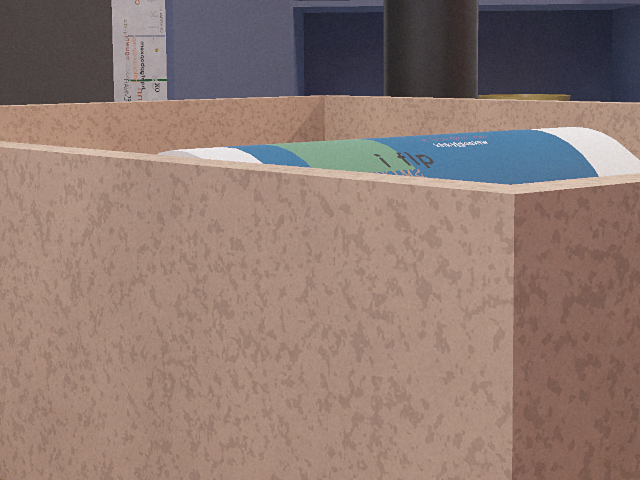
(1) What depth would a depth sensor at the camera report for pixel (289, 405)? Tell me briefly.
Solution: Around 23.9 cm.
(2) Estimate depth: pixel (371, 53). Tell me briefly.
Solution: I'd say 254.1 cm.
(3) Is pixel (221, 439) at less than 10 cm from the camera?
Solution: No.
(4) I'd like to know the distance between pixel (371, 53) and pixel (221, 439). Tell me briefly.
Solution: Close to 231.8 cm.
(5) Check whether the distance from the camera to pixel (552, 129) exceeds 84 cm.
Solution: No.
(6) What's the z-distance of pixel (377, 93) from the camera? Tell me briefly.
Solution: I'd say 255.0 cm.
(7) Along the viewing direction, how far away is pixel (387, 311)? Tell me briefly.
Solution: About 21.8 cm.
